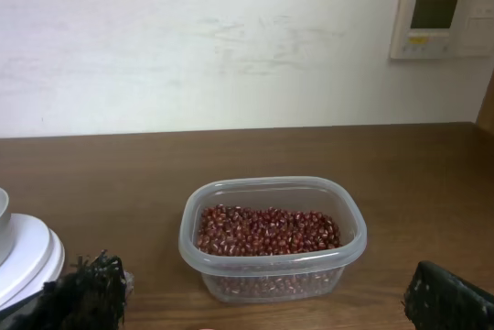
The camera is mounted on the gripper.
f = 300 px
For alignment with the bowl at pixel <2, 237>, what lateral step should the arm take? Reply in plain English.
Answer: The left/right displacement of the bowl at pixel <2, 237> relative to the tool tip is 0.232 meters left.
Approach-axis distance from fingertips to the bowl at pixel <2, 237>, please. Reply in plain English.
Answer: The forward distance from the fingertips along the tool axis to the bowl at pixel <2, 237> is 0.130 meters.
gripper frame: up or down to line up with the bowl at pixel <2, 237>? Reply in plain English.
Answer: In the end effector's frame, pointing straight at the bowl at pixel <2, 237> requires the gripper to move down.
